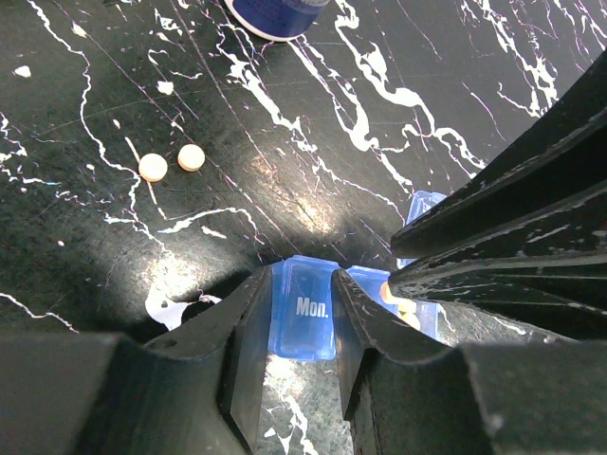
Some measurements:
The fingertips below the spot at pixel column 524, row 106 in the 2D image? Yes.
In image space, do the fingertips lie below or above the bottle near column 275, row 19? In the frame, the fingertips are below the bottle near column 275, row 19.
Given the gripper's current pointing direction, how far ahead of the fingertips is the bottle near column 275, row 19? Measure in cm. 9.9 cm forward.
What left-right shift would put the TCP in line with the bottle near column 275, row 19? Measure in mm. Roughly 12 mm left for the bottle near column 275, row 19.
